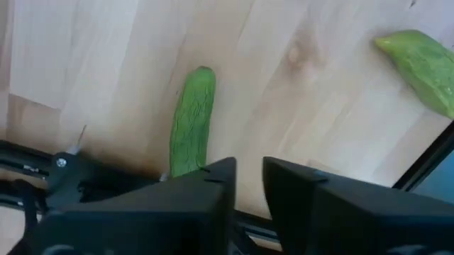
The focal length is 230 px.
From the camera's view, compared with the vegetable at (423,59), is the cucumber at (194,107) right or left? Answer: left
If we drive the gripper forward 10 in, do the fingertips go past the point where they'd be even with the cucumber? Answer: yes
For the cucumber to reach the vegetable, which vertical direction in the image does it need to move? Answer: up
